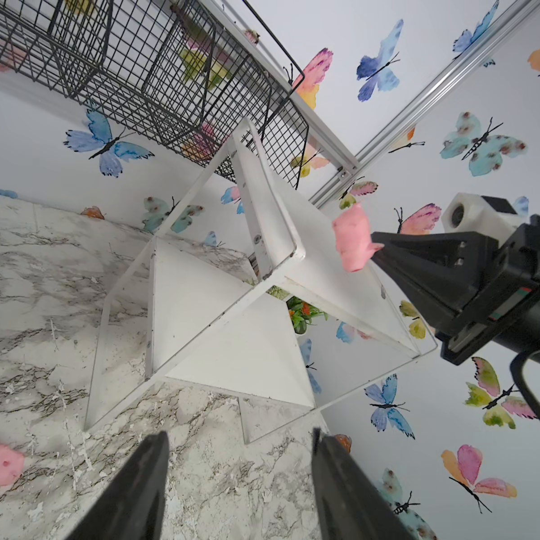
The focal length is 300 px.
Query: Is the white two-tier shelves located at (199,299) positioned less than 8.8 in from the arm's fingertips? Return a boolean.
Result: false
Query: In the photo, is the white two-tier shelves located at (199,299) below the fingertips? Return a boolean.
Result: false
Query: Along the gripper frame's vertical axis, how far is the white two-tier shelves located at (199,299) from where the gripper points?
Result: down by 5.2 in
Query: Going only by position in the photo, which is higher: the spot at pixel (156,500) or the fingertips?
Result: the fingertips
